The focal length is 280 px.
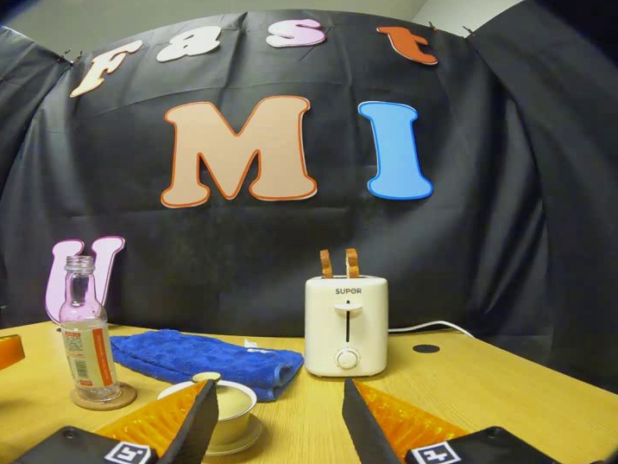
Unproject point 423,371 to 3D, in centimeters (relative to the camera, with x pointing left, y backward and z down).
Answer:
(-18.8, -36.1, 24.1)

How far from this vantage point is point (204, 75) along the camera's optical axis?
70.2 cm

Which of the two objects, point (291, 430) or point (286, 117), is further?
point (286, 117)

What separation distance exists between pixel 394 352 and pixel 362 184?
433 millimetres

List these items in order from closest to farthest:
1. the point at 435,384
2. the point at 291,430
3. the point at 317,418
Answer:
the point at 291,430 → the point at 317,418 → the point at 435,384

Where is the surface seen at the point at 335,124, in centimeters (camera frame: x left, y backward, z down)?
(-7.2, -67.4, -31.8)

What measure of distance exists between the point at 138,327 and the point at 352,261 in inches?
24.47

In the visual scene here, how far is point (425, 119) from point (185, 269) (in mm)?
794

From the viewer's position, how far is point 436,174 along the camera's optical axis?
641mm

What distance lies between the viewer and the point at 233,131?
2.187 feet

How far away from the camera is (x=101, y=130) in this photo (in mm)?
678

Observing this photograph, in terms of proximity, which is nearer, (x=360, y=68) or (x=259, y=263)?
(x=259, y=263)

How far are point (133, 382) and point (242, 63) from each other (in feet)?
3.18

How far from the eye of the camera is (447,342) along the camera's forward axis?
19.61 inches

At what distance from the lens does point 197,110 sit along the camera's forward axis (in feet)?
2.19

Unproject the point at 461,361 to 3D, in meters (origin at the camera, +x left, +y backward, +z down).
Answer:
(-0.271, -0.377, 0.240)

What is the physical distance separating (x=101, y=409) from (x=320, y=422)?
0.26 metres

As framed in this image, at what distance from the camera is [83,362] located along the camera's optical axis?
0.20m

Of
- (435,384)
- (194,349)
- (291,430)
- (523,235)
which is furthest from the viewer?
(523,235)

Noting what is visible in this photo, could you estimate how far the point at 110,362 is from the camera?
234 millimetres

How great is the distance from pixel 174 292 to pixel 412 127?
0.80 m

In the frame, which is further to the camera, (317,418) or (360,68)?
(360,68)

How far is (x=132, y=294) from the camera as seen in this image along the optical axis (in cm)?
64.1
